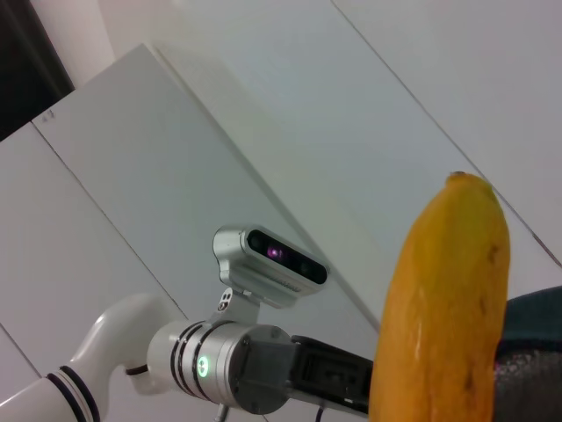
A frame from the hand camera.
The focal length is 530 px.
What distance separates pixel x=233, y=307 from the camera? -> 0.449 m
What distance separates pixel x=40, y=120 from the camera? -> 1.439 m
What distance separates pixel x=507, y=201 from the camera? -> 0.600 m
